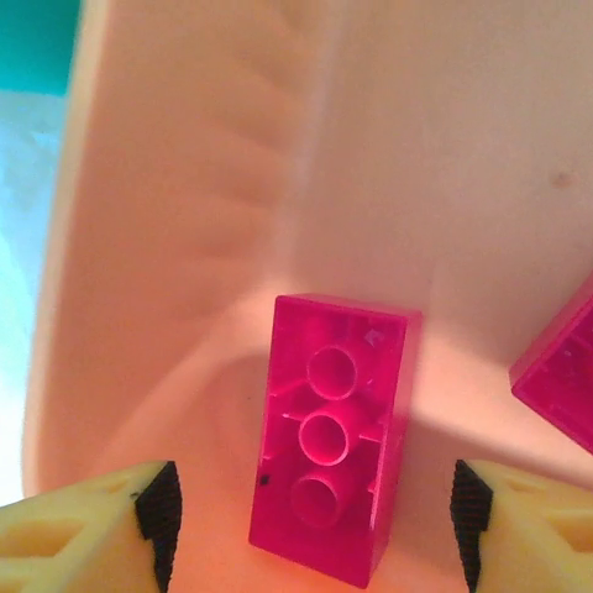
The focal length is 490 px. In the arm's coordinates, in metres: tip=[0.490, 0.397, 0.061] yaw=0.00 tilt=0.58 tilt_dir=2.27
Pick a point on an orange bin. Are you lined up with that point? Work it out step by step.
Orange bin: pixel (166, 185)
Where the gripper would land: (350, 453)
Error right in the image: about -0.034 m
Error up in the image: about 0.060 m
Image right, in the arm's axes = (cos(yaw), sin(yaw)) = (cos(0.00), sin(0.00)) = (1.000, 0.000)
Image up, in the arm's axes = (-sin(yaw), cos(yaw)) = (0.000, 1.000)
Move = error right * image right + error up * image up = -0.034 * (1.000, 0.000) + 0.060 * (0.000, 1.000) = (-0.034, 0.060) m
Target = tip + move = (0.490, 0.397) + (-0.034, 0.060) = (0.456, 0.457) m
Length of the move = sqrt((-0.034)^2 + 0.060^2) = 0.069 m
Lined up (within 0.02 m)? 0.069 >= 0.02, so no
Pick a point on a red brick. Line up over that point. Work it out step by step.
Red brick: pixel (332, 433)
Where the gripper would land: (350, 453)
Error right in the image: about -0.005 m
Error up in the image: about 0.003 m
Image right, in the arm's axes = (cos(yaw), sin(yaw)) = (cos(0.00), sin(0.00)) = (1.000, 0.000)
Image up, in the arm's axes = (-sin(yaw), cos(yaw)) = (0.000, 1.000)
Move = error right * image right + error up * image up = -0.005 * (1.000, 0.000) + 0.003 * (0.000, 1.000) = (-0.005, 0.003) m
Target = tip + move = (0.490, 0.397) + (-0.005, 0.003) = (0.485, 0.400) m
Length of the move = sqrt((-0.005)^2 + 0.003^2) = 0.006 m
Lined up before the move (within 0.02 m)? 0.006 < 0.02, so yes
